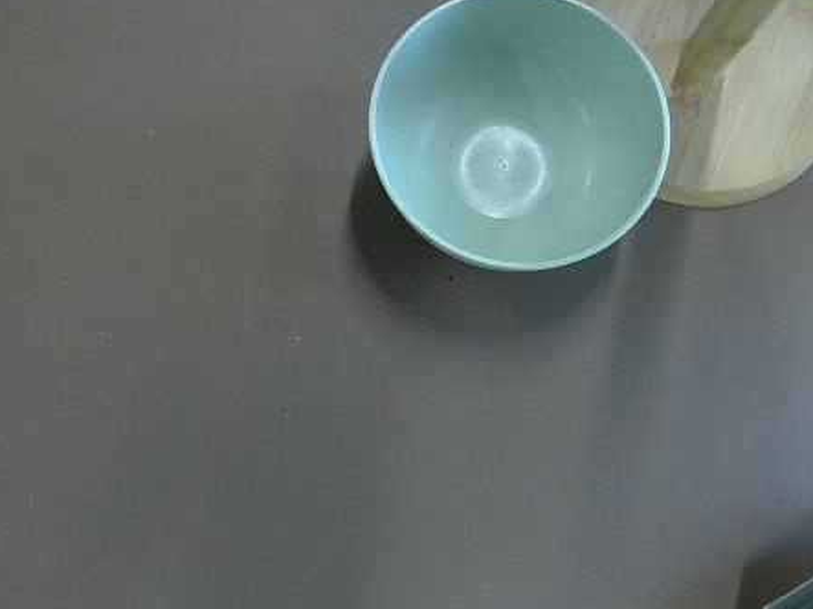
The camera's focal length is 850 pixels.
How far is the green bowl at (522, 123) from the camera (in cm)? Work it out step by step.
Real size ≈ 13.3 cm
Opposite edges: (413, 24), (622, 233)
Size in the image = sqrt((622 - 413)^2 + (233 - 24)^2) = 296 px
Depth = focal length * real size / size in the image = 850 * 13.3 / 296 = 38.2 cm
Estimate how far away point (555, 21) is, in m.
0.396
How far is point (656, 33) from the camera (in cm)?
43.9
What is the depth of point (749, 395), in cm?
41.0
